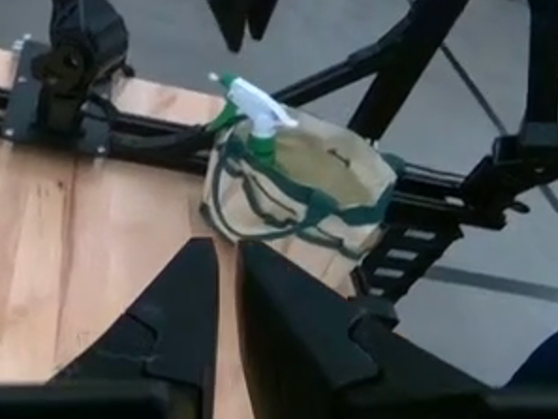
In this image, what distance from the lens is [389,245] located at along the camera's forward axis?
91.2 cm

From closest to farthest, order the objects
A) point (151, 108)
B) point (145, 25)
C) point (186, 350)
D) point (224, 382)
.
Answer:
point (186, 350)
point (224, 382)
point (151, 108)
point (145, 25)

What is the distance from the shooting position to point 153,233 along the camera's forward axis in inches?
26.11

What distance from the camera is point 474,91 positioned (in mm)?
3495

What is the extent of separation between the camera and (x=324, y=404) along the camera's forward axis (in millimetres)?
64

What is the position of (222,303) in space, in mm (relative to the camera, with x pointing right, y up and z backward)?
(-61, -97, -638)

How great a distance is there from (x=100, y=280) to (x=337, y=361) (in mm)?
559

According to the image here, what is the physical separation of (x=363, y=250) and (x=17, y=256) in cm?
33.7

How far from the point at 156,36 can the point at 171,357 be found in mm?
2802

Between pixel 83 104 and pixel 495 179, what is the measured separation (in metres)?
0.566

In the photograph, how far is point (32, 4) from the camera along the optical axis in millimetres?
2447

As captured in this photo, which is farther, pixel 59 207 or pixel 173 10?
pixel 173 10

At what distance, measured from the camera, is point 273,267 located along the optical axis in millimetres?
93

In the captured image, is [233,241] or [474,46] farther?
[474,46]

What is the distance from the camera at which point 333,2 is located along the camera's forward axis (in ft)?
12.229

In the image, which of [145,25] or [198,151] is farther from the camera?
[145,25]

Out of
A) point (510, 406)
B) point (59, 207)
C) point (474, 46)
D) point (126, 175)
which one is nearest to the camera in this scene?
point (510, 406)

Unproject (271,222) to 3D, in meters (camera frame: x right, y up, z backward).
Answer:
(-0.010, -0.013, -0.623)

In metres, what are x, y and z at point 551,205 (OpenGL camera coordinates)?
(1.185, 0.025, -2.943)

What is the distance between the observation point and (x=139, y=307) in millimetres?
77

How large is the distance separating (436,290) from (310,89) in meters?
1.612

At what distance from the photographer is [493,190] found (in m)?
0.905

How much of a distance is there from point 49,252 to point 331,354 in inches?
22.46
